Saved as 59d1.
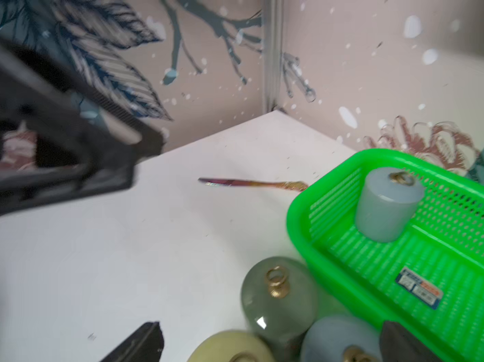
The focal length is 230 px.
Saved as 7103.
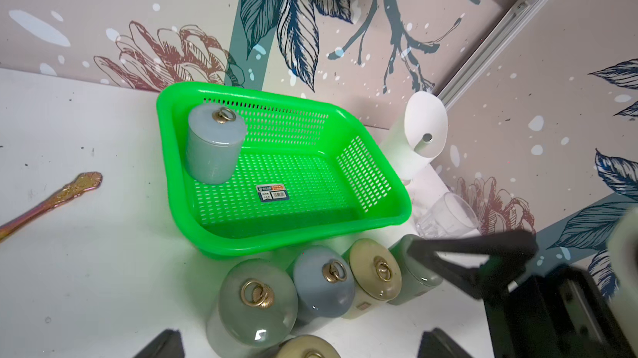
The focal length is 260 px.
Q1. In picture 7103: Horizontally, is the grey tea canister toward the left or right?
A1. Left.

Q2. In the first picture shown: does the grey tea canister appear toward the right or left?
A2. Right.

